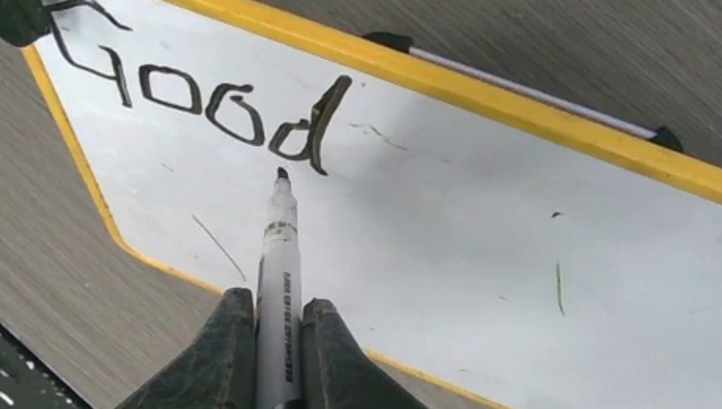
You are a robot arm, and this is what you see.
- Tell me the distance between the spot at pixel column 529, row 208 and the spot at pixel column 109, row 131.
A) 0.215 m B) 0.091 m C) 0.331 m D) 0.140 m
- D
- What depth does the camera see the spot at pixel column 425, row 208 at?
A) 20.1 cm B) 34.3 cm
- A
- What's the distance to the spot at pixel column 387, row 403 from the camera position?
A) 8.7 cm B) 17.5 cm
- A
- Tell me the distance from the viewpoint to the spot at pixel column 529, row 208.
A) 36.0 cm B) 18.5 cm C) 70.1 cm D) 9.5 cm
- B
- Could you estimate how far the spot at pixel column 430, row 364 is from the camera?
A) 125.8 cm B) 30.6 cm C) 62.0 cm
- B
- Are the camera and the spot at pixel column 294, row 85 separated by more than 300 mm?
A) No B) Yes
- A
